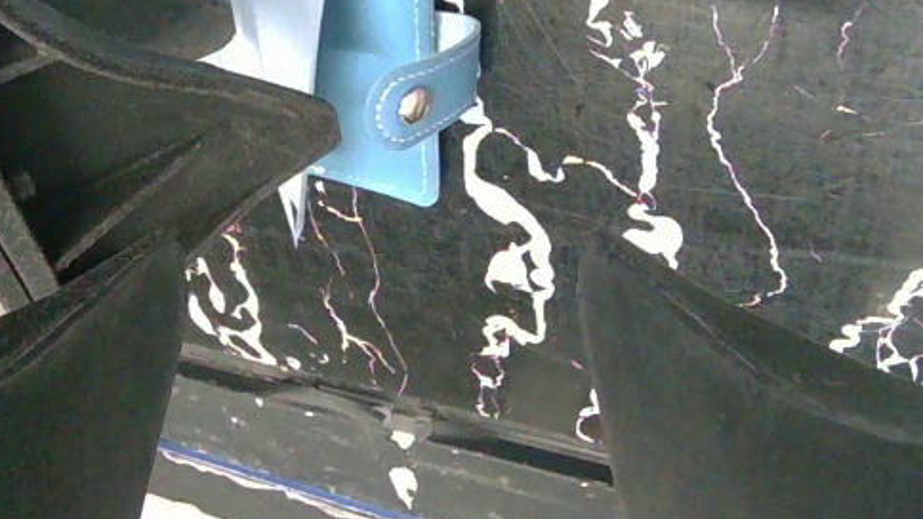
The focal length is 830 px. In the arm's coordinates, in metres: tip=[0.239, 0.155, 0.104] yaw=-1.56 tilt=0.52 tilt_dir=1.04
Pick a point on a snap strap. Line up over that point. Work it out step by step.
Snap strap: at (439, 83)
Spot straight below the gripper: (533, 28)
Offset right in the image ≈ -0.018 m
Offset up in the image ≈ -0.011 m
Image right, in the arm's axes = (cos(yaw), sin(yaw)) = (cos(-1.56), sin(-1.56)) = (0.011, -1.000)
Image up, in the arm's axes = (-sin(yaw), cos(yaw)) = (1.000, 0.011)
Move = offset right * image right + offset up * image up = -0.018 * (0.011, -1.000) + (-0.011) * (1.000, 0.011) = (-0.011, 0.018) m
New position = tip + move = (0.239, 0.155) + (-0.011, 0.018) = (0.228, 0.173) m
Length of the move = sqrt((-0.011)^2 + 0.018^2) = 0.021 m
Lined up already (within 0.02 m)? 0.021 >= 0.02, so no
